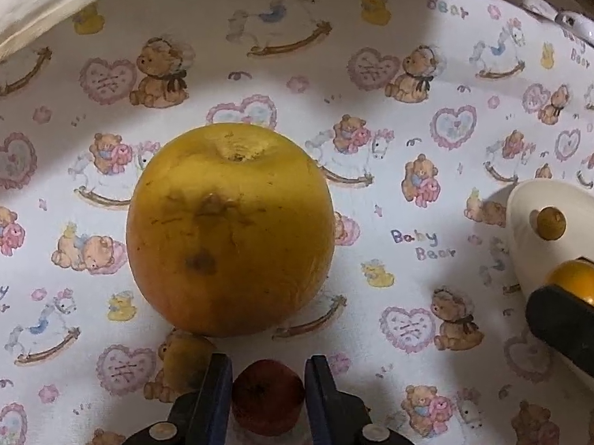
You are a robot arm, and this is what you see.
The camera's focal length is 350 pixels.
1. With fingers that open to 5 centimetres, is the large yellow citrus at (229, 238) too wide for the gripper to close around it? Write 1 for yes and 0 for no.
1
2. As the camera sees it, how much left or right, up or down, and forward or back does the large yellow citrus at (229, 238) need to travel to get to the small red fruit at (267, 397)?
right by 1.2 centimetres, down by 5.3 centimetres, forward by 0.7 centimetres
